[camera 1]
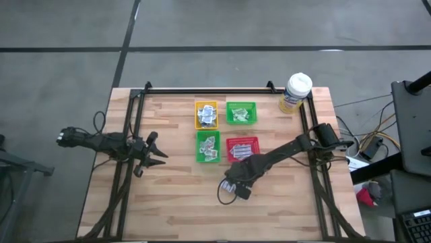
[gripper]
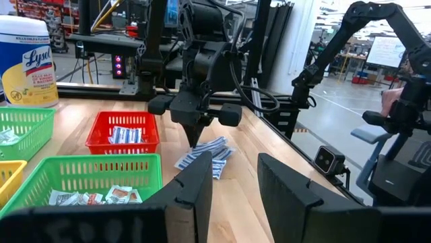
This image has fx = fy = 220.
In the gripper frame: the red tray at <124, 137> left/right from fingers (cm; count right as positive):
-19.1
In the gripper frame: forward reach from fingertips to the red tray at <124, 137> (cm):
28.6
